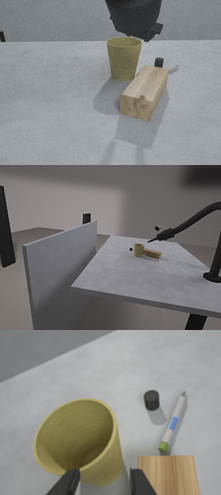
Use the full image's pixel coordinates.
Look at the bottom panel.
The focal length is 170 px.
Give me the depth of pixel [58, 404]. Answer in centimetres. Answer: 33.7 cm
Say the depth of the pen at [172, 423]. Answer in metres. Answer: 0.233 m
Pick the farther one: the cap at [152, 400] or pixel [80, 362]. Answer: Pixel [80, 362]
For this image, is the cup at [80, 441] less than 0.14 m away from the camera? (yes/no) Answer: No
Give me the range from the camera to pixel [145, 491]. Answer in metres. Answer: 0.081 m
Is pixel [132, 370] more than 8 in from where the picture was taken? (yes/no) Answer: Yes
